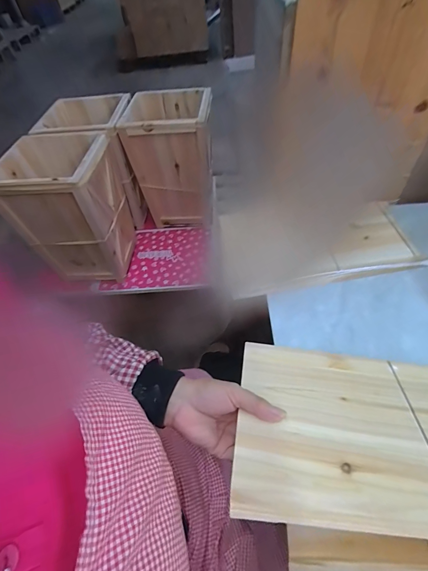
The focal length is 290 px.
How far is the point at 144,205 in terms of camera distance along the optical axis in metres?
1.075

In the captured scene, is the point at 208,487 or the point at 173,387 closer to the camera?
the point at 173,387

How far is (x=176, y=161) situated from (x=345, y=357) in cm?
72.9

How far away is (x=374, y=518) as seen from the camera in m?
0.258

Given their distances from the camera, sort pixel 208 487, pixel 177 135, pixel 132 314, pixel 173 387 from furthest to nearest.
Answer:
pixel 132 314
pixel 177 135
pixel 208 487
pixel 173 387

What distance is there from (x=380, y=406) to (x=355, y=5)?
0.543m

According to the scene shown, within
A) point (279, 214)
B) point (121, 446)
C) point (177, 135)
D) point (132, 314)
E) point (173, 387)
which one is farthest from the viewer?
point (132, 314)

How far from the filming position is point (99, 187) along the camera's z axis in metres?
0.737

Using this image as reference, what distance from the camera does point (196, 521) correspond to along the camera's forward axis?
38.0cm

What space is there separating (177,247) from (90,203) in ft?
1.242

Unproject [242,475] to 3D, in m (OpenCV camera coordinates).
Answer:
(0.028, 0.185, 0.282)

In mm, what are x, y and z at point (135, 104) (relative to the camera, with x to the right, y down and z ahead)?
(-243, -559, 894)

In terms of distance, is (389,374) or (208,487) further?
(208,487)

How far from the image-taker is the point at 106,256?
0.842m

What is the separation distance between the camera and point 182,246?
102.4cm

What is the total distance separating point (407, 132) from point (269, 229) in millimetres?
498

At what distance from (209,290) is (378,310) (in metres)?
0.744

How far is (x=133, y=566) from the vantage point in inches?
7.24

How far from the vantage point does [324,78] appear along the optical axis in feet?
1.622

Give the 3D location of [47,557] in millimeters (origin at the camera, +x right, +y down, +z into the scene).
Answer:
(-93, 151, 162)

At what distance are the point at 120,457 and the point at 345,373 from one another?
305 millimetres

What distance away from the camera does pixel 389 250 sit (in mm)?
558

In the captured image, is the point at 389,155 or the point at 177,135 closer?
the point at 389,155
